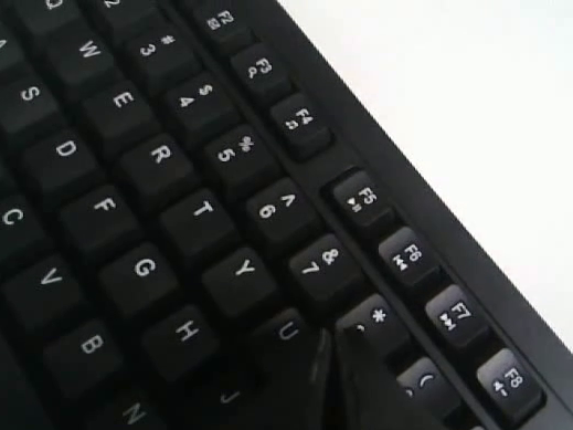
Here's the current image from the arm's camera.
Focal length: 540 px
the keyboard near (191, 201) fingertip range (cm) = 5.9
